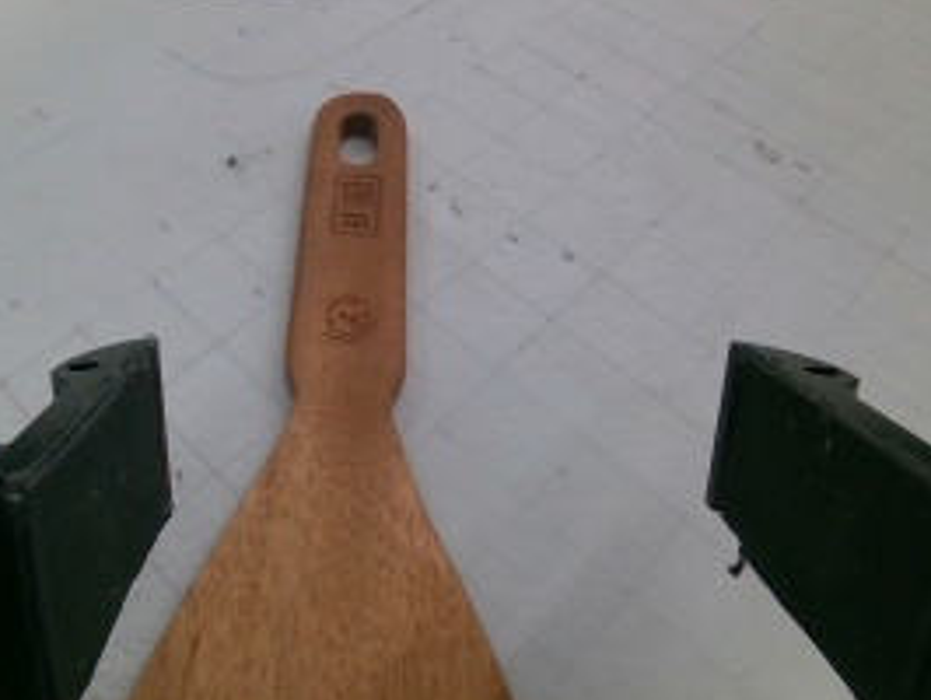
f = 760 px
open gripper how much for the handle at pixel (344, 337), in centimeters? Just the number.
2.4
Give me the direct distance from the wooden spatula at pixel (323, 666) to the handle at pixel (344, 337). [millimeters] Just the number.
65
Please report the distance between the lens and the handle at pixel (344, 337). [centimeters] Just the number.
15.9
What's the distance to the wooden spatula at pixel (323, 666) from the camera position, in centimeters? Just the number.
12.6
